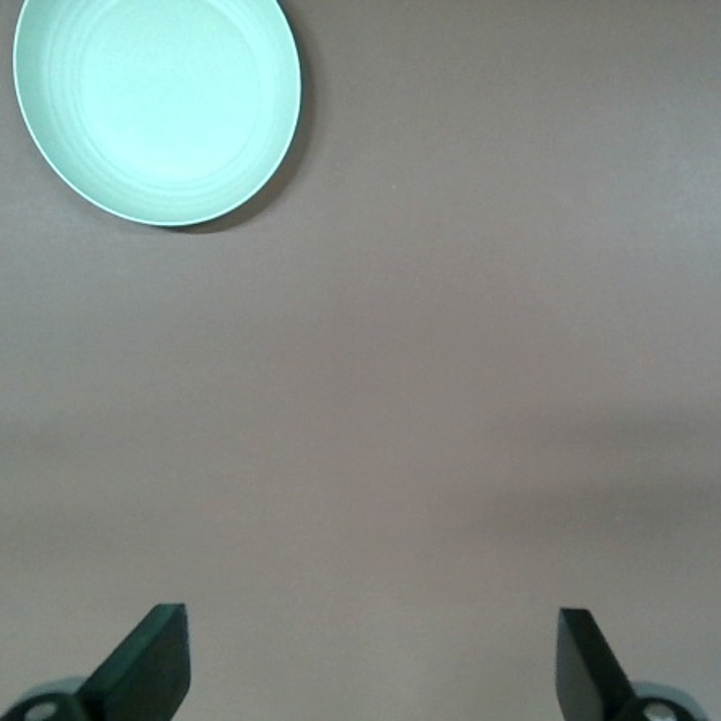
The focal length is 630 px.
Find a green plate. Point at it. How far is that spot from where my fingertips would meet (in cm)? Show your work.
Where the fingertips would meet: at (379, 619), depth ≈ 16.4 cm
Green plate: at (157, 109), depth ≈ 52.3 cm
Forward = object depth - fingertip depth = 52.3 - 16.4 = 35.9 cm
Right of the fingertips ≈ -21.0 cm
Down from the fingertips ≈ -29.7 cm
Total distance = √(forward² + right² + down²) = √(35.9² + (-21.0)² + (-29.7)²) = 51.1 cm
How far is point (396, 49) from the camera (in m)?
0.53
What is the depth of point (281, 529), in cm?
60.1
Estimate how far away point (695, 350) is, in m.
0.59
